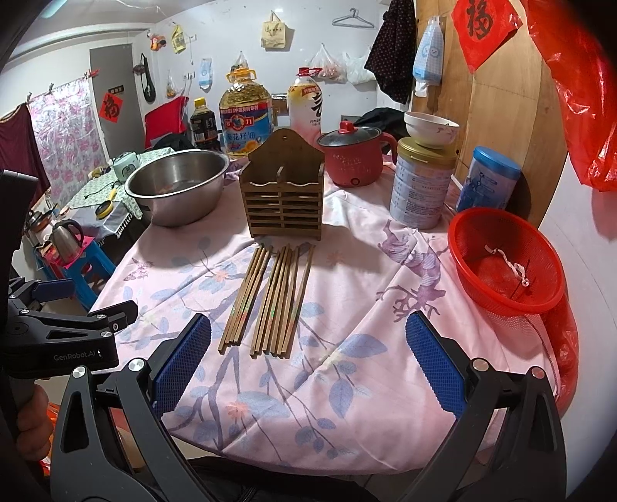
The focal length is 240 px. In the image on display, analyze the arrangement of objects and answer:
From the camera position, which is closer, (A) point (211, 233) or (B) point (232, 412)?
(B) point (232, 412)

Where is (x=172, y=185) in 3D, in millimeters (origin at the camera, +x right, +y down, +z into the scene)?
(-393, -177, 587)

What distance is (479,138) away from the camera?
0.54 m

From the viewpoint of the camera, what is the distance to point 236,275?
0.39m

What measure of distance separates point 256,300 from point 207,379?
14.5cm

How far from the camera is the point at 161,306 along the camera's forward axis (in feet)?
1.11

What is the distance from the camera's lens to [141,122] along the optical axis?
2264 mm

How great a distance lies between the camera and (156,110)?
2.15m

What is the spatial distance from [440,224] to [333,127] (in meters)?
2.40

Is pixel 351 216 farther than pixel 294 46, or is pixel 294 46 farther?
pixel 294 46

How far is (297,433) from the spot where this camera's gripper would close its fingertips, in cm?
18.4

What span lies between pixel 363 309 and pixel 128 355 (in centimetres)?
37.6

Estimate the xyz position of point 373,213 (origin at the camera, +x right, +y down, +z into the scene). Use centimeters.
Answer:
(14.8, -7.7, 52.5)

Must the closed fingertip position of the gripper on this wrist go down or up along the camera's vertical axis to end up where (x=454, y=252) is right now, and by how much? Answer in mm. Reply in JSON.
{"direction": "up", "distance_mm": 28}

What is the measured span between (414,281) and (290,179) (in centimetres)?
29.1

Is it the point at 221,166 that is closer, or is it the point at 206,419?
the point at 206,419

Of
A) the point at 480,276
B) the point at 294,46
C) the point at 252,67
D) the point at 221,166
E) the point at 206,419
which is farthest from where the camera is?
the point at 252,67

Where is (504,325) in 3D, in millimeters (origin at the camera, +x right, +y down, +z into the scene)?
(324, 130, 277)

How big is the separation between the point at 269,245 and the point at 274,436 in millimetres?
333

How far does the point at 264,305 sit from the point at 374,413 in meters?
0.22

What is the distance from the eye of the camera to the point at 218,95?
88.20 inches

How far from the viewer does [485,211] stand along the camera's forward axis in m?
0.39

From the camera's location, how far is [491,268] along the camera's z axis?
369mm

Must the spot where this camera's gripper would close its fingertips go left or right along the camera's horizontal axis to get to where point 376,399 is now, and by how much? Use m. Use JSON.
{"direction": "right", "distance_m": 0.079}

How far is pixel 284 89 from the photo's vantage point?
2.18m

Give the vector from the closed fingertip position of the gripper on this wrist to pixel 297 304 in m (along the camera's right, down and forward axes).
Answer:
(-0.019, 0.048, 0.216)

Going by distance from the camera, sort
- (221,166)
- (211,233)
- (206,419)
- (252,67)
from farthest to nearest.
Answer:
(252,67) → (221,166) → (211,233) → (206,419)
